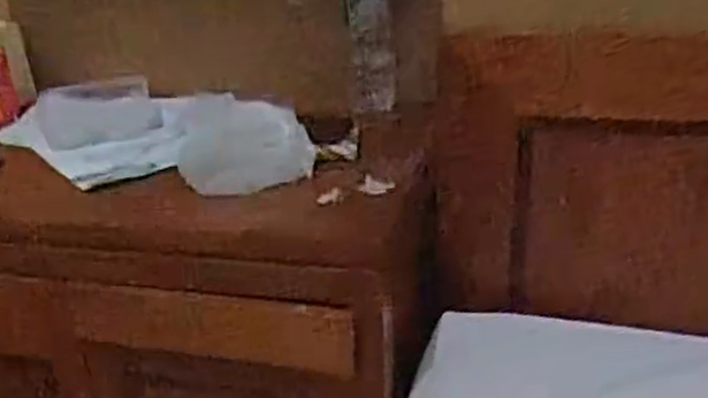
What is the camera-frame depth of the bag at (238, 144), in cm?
104.7
